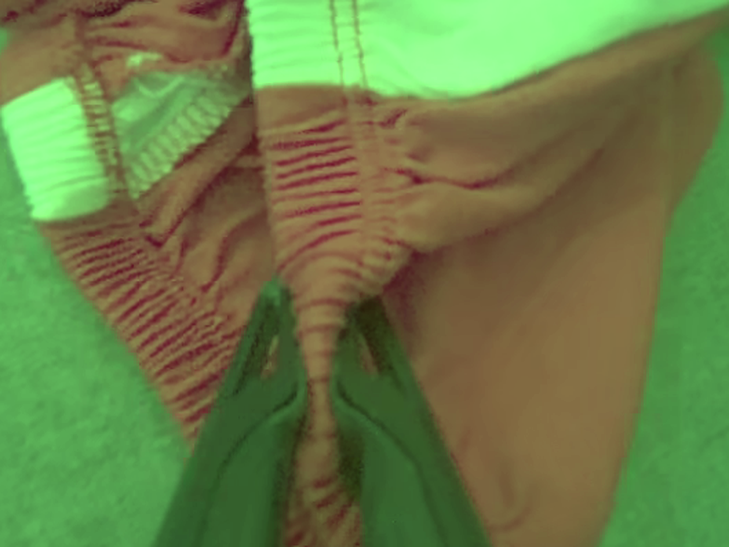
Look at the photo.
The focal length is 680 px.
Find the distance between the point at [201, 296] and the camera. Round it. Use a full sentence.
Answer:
The picture puts the point at [201, 296] at a depth of 0.12 m.
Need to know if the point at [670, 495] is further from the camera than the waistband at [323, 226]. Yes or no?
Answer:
yes
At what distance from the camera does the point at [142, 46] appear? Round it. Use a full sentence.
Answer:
From the lens, the point at [142, 46] is about 0.11 m away.
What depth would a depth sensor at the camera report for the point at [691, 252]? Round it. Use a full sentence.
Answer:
The picture puts the point at [691, 252] at a depth of 0.16 m.
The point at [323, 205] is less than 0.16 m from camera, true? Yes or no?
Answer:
yes
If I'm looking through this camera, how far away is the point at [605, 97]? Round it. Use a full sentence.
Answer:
The point at [605, 97] is at a depth of 0.11 m.
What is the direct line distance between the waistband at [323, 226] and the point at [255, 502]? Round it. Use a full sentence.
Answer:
Measured in 3D, the distance from the waistband at [323, 226] to the point at [255, 502] is 0.04 m.
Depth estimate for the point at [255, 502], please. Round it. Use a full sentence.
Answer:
The distance from the camera to the point at [255, 502] is 0.07 m.
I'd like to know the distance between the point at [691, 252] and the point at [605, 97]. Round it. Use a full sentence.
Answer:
Going straight from the point at [691, 252] to the point at [605, 97] covers 0.07 m.
